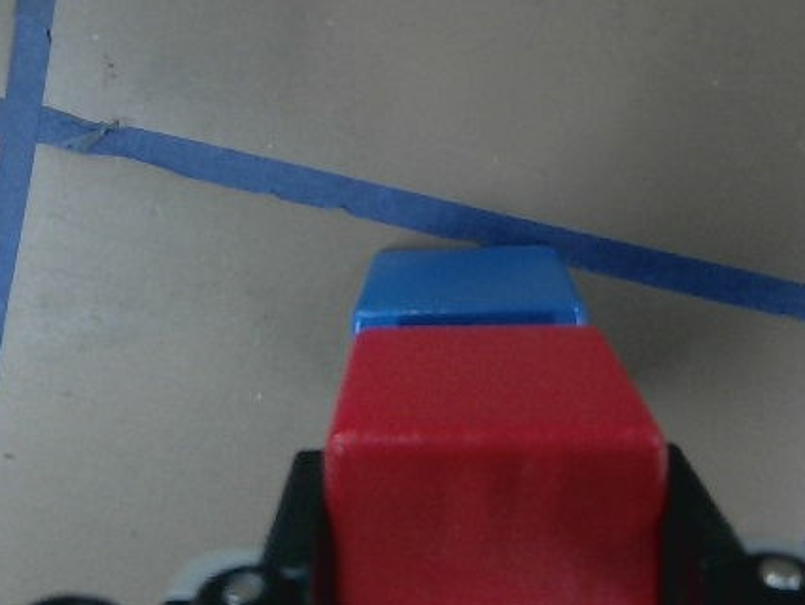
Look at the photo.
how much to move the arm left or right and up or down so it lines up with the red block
right 0.000 m, up 0.018 m

